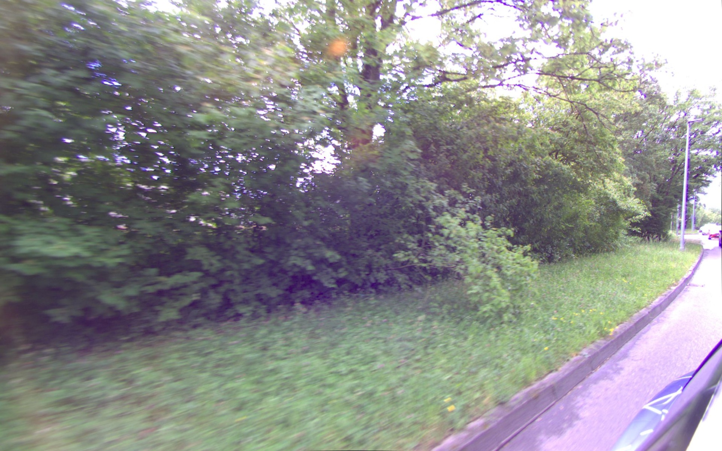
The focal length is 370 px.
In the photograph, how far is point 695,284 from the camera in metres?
9.35

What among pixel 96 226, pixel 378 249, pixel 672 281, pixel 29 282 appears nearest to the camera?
pixel 29 282

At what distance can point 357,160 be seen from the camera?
18.0ft

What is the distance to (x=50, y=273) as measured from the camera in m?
3.50

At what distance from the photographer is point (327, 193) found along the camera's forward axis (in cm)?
550

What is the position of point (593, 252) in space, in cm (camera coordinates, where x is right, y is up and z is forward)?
(852, -108, 1341)

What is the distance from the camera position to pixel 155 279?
15.3ft

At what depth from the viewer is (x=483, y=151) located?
7.83 metres

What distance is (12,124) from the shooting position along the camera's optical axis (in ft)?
9.27

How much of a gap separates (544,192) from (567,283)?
16.0ft

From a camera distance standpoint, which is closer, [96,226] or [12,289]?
[12,289]

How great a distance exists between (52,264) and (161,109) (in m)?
1.57

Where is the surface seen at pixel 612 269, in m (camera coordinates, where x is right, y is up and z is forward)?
(5.91, -1.07, 8.61)

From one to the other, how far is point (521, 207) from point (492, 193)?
74.6 inches

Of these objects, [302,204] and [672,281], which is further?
[672,281]

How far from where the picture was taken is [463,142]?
6779 millimetres

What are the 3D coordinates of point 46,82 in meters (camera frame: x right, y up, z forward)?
(-2.61, 1.12, 3.14)

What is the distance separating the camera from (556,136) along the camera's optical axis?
33.3 feet

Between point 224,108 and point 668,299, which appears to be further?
point 668,299

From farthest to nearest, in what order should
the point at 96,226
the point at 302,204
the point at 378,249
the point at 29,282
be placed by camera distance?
the point at 378,249
the point at 302,204
the point at 96,226
the point at 29,282

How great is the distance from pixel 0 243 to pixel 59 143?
0.92m

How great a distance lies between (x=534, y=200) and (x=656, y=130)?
19.9m

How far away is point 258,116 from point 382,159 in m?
2.26
